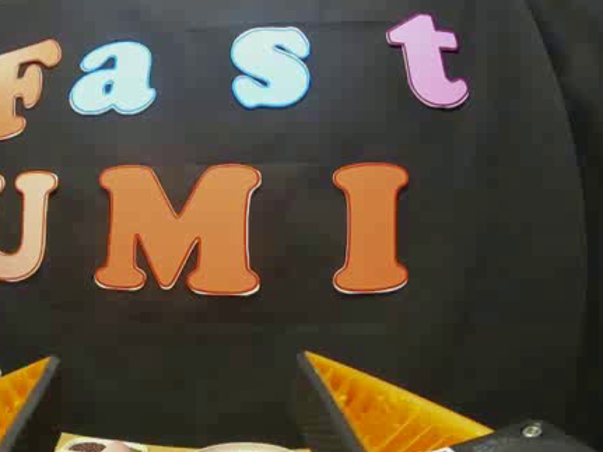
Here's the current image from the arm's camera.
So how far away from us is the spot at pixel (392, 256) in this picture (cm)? Approximately 89.4 cm
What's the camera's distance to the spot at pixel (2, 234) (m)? Approximately 0.867 m
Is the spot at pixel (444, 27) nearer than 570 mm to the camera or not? No
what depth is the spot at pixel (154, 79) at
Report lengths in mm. Approximately 937 mm
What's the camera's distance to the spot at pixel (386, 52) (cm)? Approximately 96.8 cm
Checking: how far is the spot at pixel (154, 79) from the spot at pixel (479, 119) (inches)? Approximately 29.1 in
